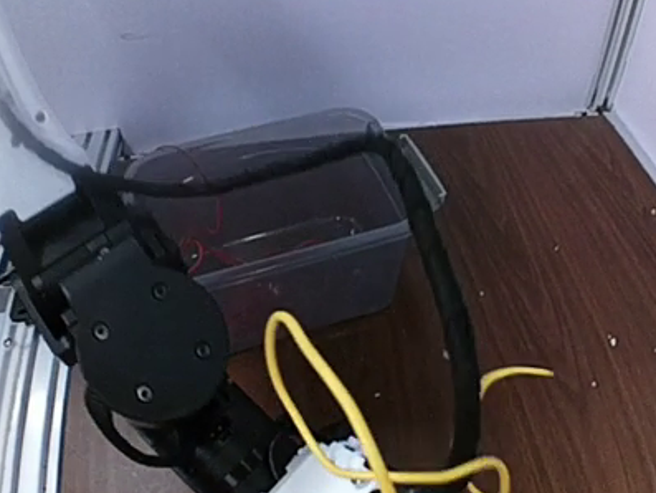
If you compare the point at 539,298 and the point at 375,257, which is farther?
the point at 539,298

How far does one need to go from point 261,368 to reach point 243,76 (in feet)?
1.284

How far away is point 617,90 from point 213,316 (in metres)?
0.770

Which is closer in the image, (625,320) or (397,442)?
(397,442)

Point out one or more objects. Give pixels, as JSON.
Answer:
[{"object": "yellow cable", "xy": [298, 384]}, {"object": "clear plastic bin", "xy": [285, 257]}]

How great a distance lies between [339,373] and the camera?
1.618ft

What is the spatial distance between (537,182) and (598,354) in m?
0.244

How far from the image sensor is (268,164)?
0.527 m

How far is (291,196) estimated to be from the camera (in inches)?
22.76

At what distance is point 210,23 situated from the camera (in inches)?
25.31

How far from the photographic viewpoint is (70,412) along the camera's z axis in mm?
468

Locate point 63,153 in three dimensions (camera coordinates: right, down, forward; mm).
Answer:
(-130, -43, 251)

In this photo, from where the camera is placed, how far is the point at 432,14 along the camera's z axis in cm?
66.5

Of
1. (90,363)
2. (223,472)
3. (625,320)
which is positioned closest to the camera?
(90,363)

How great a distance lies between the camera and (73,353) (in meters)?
0.253

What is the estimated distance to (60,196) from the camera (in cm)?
24.9

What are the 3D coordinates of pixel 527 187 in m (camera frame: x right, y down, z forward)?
(0.240, -0.070, 0.642)

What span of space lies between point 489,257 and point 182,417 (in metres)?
0.446
